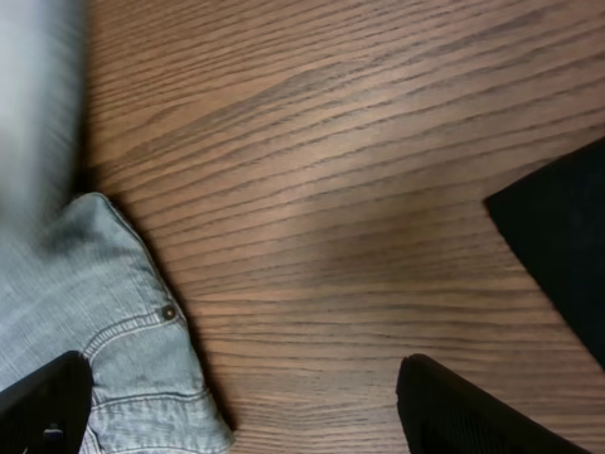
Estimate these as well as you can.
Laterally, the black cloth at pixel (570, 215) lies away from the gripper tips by 6.0 inches right.
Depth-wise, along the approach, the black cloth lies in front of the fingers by 4.1 inches.
